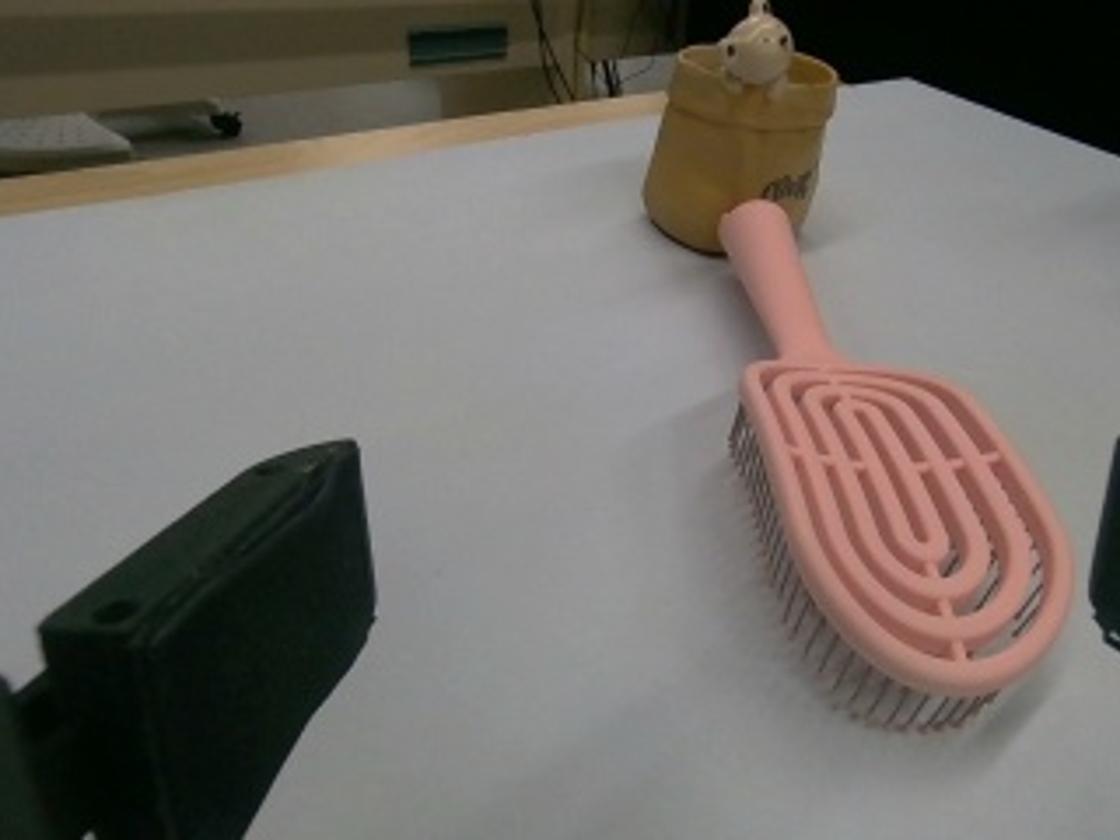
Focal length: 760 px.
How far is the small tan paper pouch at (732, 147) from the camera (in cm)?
34.9
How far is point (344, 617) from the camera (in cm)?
8.3
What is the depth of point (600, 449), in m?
0.245
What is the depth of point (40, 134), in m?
1.540
